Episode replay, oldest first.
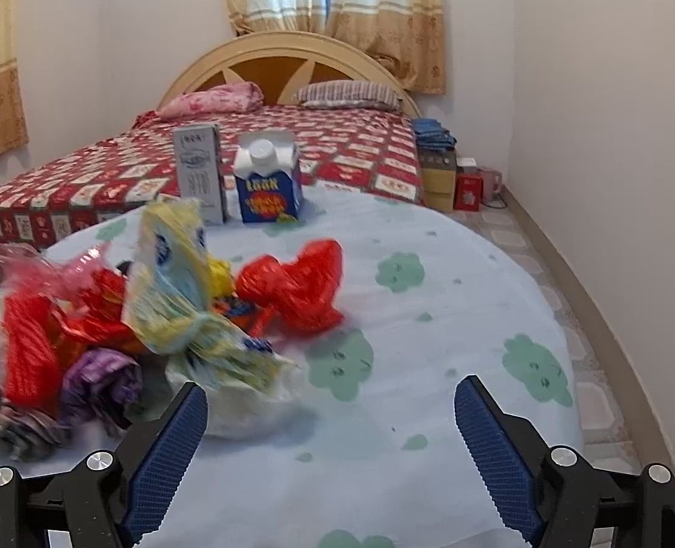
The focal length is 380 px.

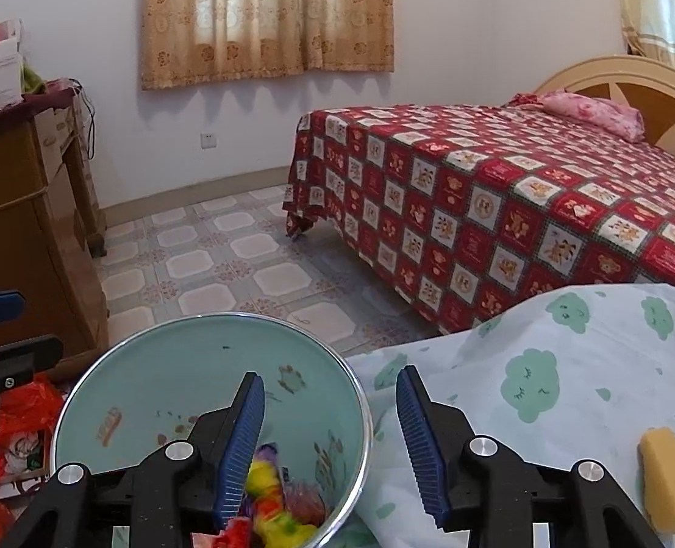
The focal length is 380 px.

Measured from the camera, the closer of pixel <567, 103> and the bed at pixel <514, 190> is the bed at pixel <514, 190>.
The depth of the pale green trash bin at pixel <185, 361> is 30.7 cm.
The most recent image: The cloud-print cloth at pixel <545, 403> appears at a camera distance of 21.0 cm.
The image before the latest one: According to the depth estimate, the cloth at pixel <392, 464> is 16.8 cm from the camera.
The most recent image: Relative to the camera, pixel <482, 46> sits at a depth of 245.7 cm.
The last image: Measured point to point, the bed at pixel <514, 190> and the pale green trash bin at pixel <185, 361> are 62.7 cm apart.
